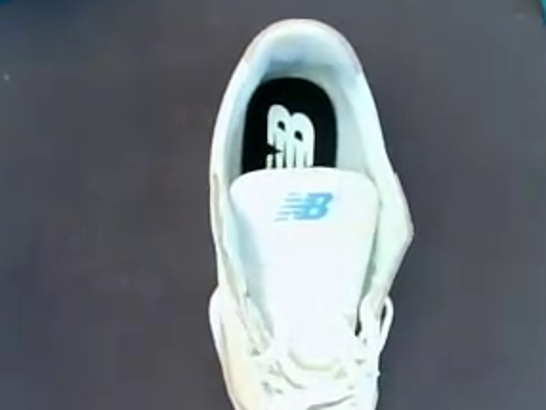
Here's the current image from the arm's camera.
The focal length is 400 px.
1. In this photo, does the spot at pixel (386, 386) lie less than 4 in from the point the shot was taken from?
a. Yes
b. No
b
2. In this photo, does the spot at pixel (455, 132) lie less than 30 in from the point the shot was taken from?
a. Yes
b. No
a
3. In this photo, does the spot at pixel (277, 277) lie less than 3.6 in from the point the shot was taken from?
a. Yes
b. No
b
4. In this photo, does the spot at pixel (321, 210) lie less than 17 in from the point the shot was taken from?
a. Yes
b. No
a
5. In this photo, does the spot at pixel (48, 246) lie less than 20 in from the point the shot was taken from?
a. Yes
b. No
a
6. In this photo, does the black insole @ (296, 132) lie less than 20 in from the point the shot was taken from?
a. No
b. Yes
b
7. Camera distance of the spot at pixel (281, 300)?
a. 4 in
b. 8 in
b
